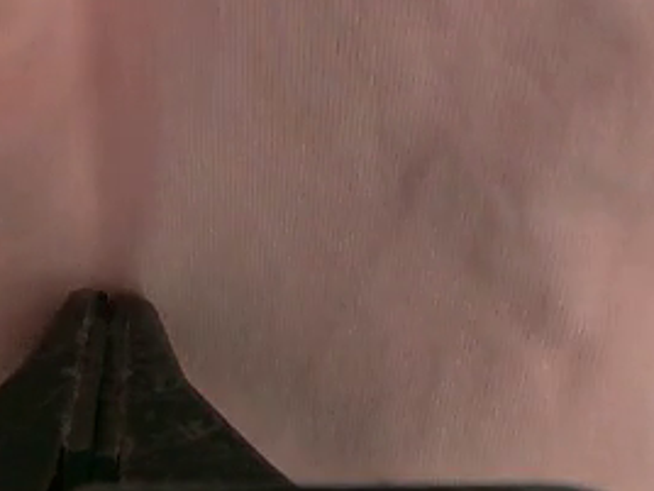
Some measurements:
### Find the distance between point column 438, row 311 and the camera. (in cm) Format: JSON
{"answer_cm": 14.6}

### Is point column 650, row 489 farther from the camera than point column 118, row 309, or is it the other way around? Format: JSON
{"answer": "point column 650, row 489"}

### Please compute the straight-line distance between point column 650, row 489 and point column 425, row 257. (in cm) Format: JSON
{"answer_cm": 5.3}

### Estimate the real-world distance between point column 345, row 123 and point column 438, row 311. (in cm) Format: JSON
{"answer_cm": 3.2}

